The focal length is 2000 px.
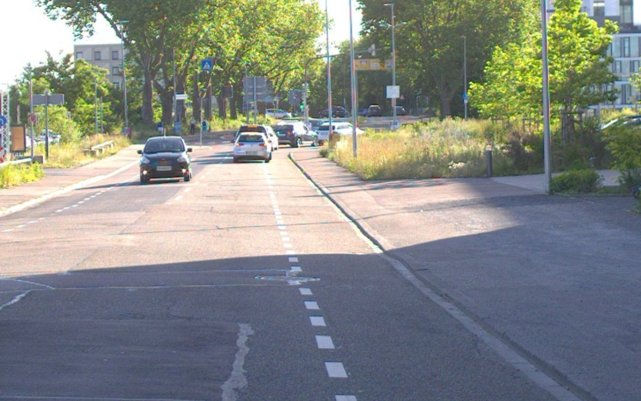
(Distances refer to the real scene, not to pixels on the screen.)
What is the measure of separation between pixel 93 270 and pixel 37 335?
972 cm

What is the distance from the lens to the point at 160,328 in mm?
16602

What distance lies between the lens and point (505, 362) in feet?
50.3

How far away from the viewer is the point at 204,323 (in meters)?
17.6

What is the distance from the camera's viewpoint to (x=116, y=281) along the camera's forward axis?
890 inches

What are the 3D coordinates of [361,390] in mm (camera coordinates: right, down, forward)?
(259, 1210, 12923)

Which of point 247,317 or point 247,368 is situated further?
point 247,317

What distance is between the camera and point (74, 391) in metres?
12.0

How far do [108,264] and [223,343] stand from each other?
11164mm

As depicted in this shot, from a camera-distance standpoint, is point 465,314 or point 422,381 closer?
point 422,381

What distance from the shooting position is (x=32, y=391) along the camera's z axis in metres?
12.1

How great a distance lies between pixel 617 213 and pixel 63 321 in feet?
75.9

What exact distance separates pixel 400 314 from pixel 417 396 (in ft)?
22.3

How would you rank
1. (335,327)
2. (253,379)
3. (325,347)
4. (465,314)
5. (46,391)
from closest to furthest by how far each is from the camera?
(46,391)
(253,379)
(325,347)
(335,327)
(465,314)

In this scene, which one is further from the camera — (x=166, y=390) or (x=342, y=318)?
(x=342, y=318)

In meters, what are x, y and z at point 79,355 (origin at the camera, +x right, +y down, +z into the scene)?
(-1.70, 1.09, 14.16)

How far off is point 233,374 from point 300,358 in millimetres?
1545

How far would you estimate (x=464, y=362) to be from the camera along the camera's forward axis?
49.2 ft

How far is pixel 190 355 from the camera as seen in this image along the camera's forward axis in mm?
14468

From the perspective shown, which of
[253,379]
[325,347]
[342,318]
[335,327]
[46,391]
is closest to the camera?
[46,391]

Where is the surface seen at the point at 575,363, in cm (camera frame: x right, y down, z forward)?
(188, 119, 1478)

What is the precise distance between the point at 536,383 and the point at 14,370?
11.7 ft

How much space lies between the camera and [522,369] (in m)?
14.9
